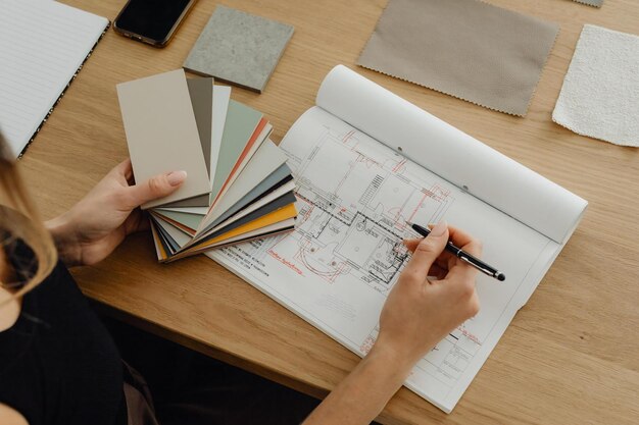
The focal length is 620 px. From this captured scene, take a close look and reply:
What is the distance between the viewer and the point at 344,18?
1.07 meters

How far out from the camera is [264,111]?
101 centimetres

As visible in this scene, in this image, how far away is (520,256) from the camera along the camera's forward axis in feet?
2.82

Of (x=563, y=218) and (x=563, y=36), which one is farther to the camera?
(x=563, y=36)

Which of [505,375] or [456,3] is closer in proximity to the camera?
[505,375]

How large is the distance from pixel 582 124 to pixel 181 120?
0.61 m

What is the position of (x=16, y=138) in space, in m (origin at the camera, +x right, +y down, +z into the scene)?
(-0.48, -0.12, 1.00)

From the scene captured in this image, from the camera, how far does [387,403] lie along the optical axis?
815mm

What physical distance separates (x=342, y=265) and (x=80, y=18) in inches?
25.5

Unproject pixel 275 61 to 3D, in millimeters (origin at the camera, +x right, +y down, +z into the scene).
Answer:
(-74, -251, 1037)

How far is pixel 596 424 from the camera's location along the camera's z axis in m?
0.79

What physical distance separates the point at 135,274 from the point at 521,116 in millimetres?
635

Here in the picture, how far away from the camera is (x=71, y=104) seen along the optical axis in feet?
3.39

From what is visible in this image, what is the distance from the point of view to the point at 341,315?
86 centimetres

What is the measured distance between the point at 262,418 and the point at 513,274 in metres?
0.47

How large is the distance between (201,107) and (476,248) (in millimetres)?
444

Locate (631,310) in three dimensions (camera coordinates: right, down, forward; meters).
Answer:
(0.43, 0.13, 0.85)

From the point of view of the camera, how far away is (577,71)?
1.00 metres

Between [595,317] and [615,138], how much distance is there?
0.94 feet

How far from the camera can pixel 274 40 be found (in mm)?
1057

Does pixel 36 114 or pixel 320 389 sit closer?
pixel 320 389
